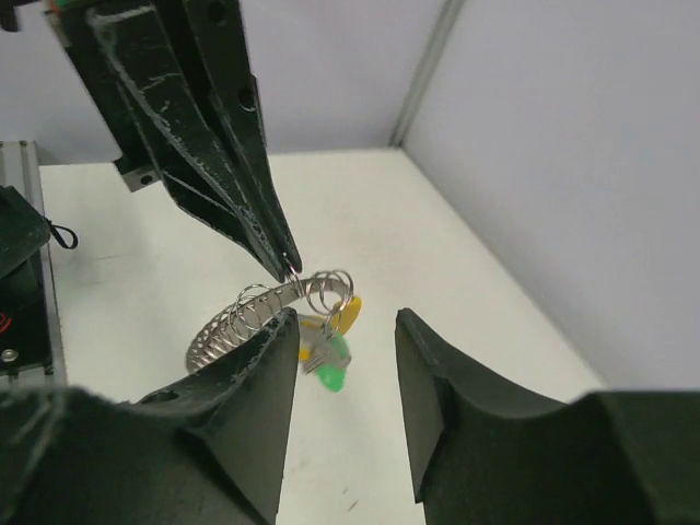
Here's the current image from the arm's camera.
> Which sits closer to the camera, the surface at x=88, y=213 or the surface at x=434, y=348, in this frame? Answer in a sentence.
I'd say the surface at x=434, y=348.
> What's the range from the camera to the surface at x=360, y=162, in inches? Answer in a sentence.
The depth is 35.7 inches.
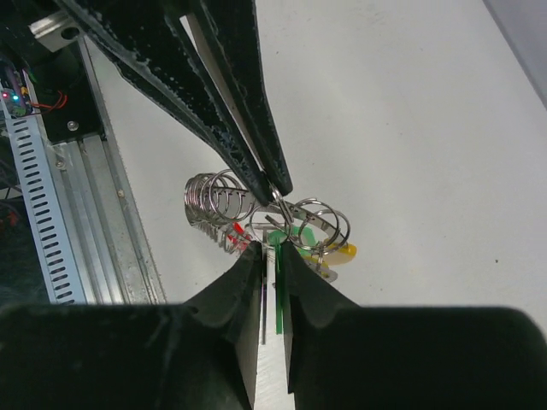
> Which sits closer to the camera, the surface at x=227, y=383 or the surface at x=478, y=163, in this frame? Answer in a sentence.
I'd say the surface at x=227, y=383.
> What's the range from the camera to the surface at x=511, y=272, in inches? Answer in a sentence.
The depth is 19.5 inches.
